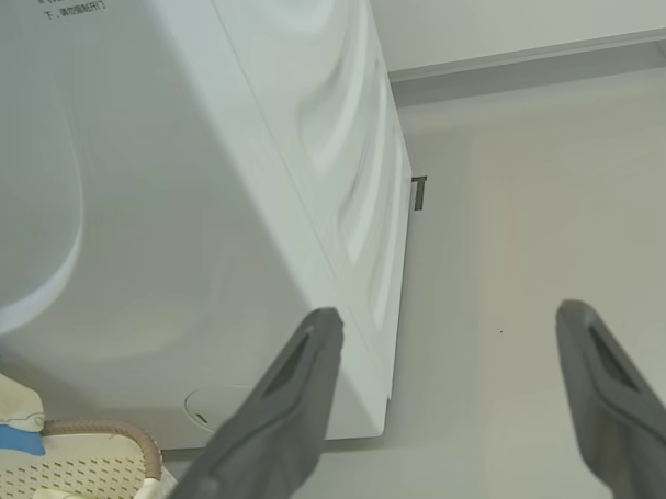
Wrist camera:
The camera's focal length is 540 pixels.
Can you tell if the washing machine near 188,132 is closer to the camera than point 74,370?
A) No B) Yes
B
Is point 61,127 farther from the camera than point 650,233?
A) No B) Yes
A
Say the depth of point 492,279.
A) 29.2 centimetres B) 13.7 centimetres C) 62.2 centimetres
C
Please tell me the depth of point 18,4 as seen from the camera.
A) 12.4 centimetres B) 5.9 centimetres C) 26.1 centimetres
C
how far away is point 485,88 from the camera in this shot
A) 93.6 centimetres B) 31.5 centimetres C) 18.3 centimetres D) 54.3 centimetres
A
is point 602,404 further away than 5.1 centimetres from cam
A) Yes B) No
A
